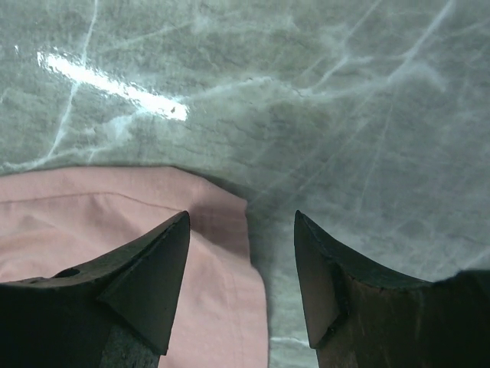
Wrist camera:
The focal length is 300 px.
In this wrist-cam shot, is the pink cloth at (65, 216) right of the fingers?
No
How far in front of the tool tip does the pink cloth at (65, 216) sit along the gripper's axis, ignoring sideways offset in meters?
0.015 m
